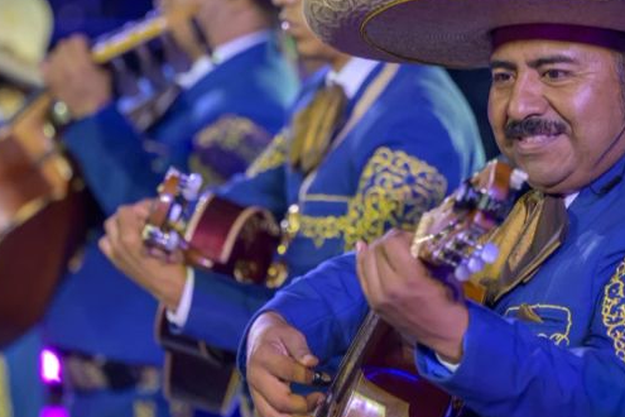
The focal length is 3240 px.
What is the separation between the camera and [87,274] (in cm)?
714

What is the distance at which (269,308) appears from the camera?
13.7 ft

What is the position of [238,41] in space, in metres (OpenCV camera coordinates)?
(-0.17, -0.37, 7.23)

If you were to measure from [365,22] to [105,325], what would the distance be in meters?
2.98

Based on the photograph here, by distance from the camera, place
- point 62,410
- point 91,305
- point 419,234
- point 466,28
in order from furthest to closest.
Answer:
point 62,410 → point 91,305 → point 466,28 → point 419,234

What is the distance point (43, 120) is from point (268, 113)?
1.59ft

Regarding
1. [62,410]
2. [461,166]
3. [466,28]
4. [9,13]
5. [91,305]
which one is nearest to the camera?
[466,28]

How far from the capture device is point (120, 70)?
6.91 meters

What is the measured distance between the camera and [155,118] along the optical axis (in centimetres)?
730

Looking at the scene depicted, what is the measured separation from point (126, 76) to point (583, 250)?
3.43m

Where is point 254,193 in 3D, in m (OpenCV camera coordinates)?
(-0.11, -0.03, 6.16)

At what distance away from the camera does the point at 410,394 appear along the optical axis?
3.60 m

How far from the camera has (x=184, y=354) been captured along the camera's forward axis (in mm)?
5830

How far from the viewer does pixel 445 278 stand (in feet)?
9.94

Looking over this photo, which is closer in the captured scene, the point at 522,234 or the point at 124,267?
the point at 522,234

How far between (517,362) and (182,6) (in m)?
4.17

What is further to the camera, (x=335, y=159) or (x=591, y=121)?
(x=335, y=159)

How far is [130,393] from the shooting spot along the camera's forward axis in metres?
6.91

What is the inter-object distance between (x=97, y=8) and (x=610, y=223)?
1299 cm

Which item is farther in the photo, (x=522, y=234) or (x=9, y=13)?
(x=9, y=13)

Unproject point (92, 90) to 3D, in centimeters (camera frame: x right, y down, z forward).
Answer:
(-46, -25, 678)

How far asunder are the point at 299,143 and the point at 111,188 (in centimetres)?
106

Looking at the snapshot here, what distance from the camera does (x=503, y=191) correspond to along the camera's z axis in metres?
2.98
